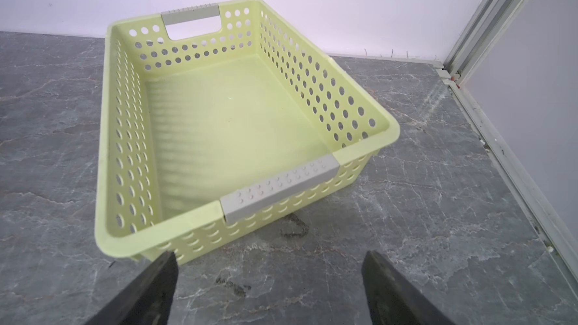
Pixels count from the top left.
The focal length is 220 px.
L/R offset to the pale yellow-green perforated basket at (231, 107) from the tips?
0.047 m to the left
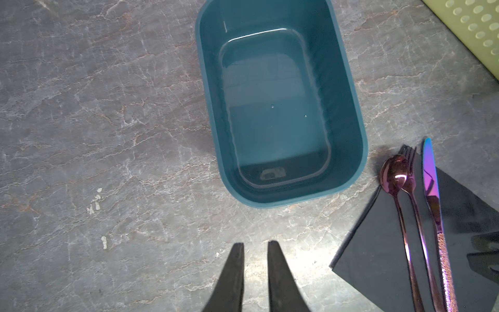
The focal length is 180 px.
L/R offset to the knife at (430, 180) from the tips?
0.255 m to the right
